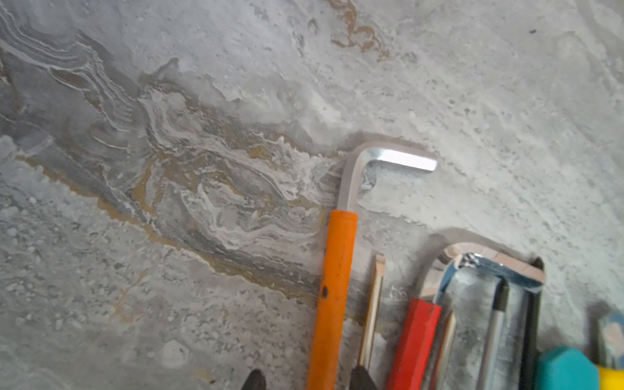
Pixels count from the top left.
How far does the orange-sleeved hex key near (331, 312) sit from the spot at (563, 244)?
Answer:
0.117 m
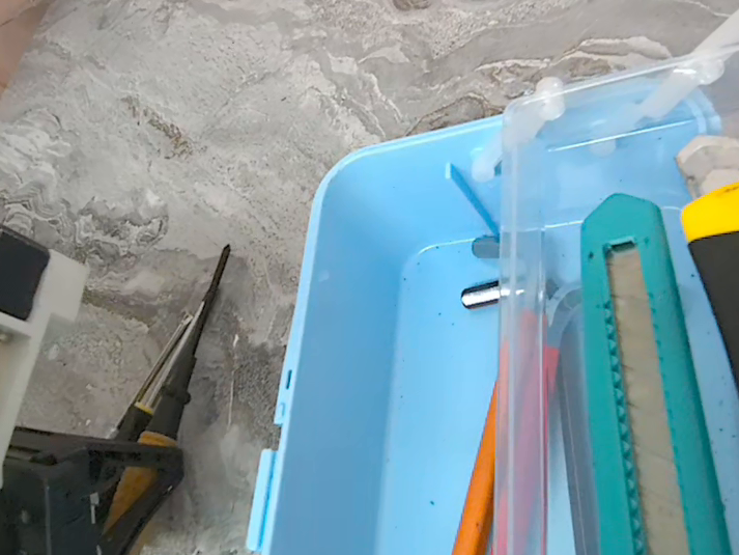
How far does the spot at (387, 344) sit from the teal cutter near (650, 394)?
Answer:
0.150 m
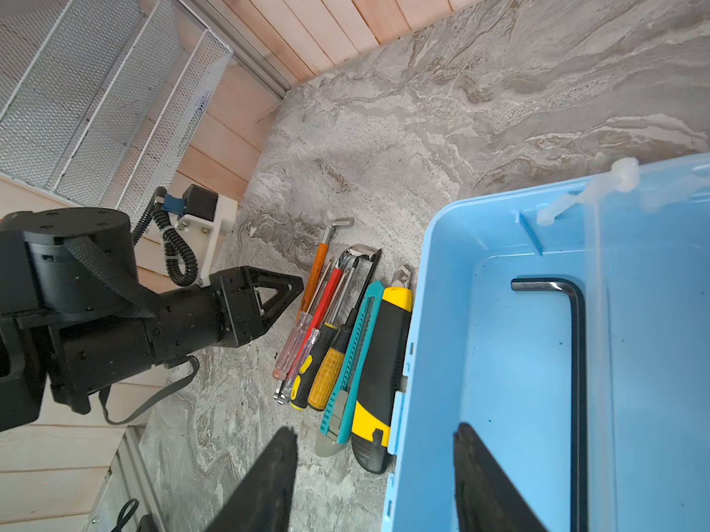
How far does the teal knife near (354, 358) sit from the yellow-black utility knife near (383, 368)?
Answer:
0.044 m
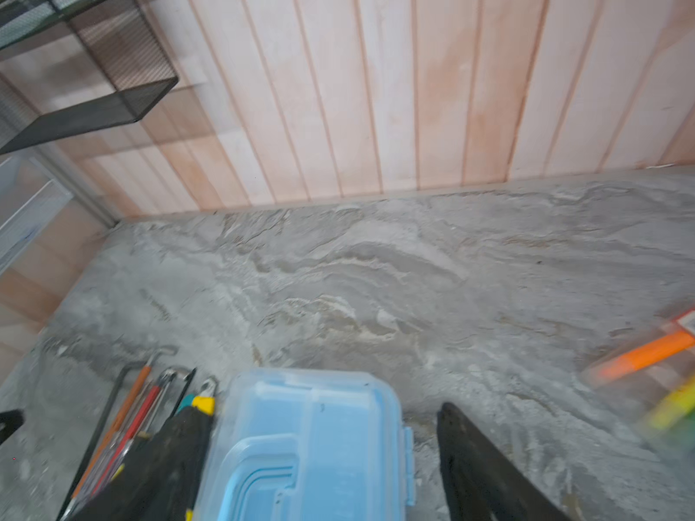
How far does the spot at (352, 307) sit from the spot at (16, 132)?
Answer:
0.624 m
